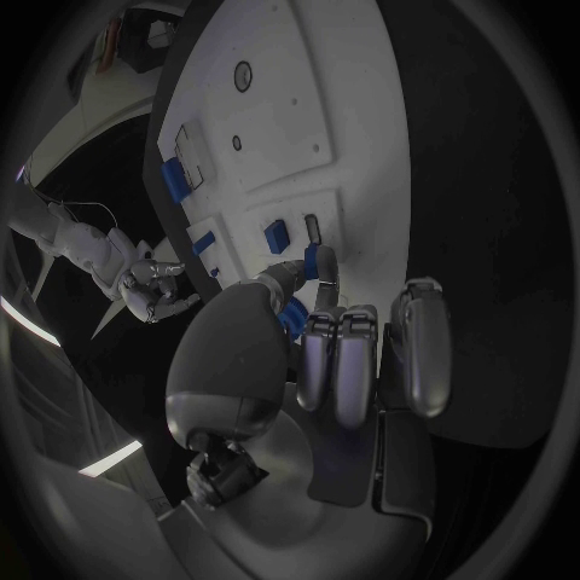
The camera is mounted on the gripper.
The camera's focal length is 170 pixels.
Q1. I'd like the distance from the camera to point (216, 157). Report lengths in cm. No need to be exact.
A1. 16 centimetres

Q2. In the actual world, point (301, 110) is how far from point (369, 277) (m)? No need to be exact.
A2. 0.12 metres

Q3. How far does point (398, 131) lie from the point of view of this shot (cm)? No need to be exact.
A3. 7 centimetres

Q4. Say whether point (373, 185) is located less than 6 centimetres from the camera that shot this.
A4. no

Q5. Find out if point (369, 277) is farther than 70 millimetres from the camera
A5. yes

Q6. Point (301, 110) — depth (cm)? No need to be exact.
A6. 8 centimetres

